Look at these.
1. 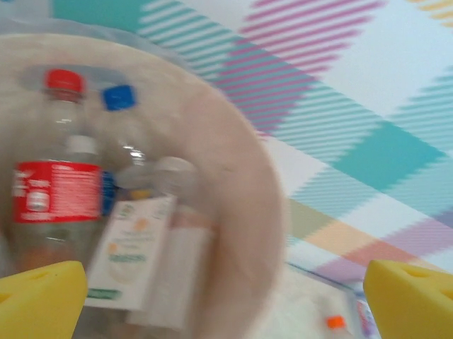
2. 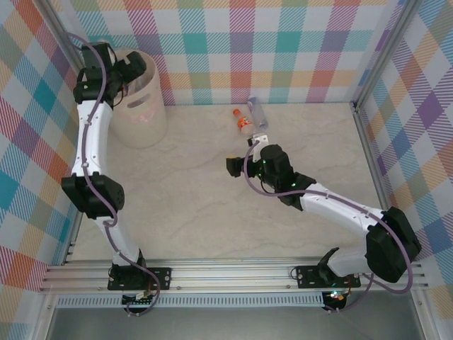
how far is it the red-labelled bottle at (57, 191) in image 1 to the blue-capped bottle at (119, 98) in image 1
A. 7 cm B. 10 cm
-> B
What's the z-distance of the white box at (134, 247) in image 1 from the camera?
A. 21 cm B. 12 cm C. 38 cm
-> A
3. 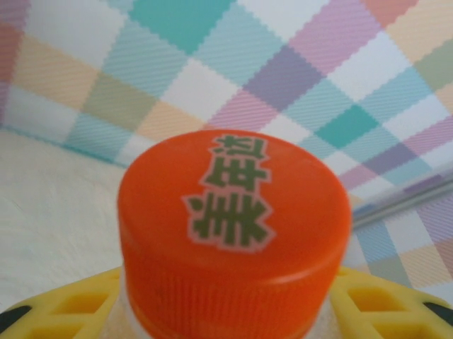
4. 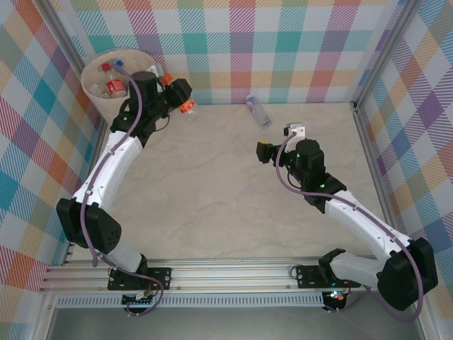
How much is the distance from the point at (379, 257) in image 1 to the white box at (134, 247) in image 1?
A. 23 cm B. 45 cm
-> B
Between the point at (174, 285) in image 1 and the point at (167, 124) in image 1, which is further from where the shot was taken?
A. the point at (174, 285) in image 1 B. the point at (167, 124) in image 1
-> B
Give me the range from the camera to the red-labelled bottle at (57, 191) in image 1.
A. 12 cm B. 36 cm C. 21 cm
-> C
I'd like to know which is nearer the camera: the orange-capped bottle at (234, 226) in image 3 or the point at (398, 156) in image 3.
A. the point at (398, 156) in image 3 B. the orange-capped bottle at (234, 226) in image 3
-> B
